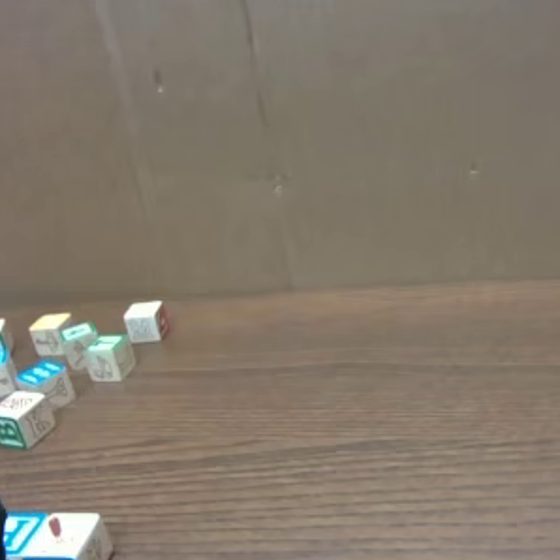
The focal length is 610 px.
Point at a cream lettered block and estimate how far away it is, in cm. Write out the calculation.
Position in the image: (21, 416)
Opposite edges: (6, 400), (36, 440)
Size in pixels = sqrt((36 - 6)^2 + (440 - 400)^2) = 50 px
True size: about 3.8 cm
Depth = focal length * true size / size in pixels = 610 * 3.8 / 50 = 46.4 cm
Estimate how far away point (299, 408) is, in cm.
45.6
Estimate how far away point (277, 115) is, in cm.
58.4
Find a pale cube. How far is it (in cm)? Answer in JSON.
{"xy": [113, 357], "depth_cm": 51.7}
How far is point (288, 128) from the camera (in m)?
0.587
